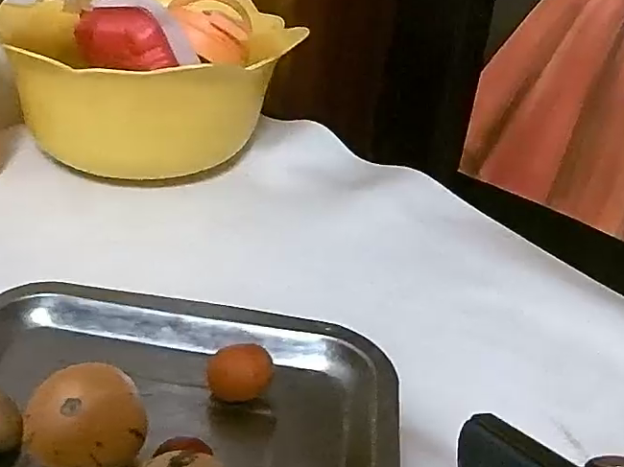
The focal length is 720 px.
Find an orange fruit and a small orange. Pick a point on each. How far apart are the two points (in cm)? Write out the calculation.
Orange fruit: at (214, 29), depth ≈ 50.3 cm
Small orange: at (240, 371), depth ≈ 31.6 cm
Gap in the image plane ≈ 21.4 cm
Depth gap = 50.3 - 31.6 = 18.7 cm
Straight-line distance = √(gap in the image plane² + depth gap²) = √(21.4² + 18.7²) = 28.4 cm
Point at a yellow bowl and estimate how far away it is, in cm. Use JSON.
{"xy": [142, 125], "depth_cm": 43.9}
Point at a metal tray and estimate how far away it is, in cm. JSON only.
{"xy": [180, 309], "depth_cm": 36.2}
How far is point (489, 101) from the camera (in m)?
0.718
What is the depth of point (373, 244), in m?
0.461
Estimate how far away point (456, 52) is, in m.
0.715
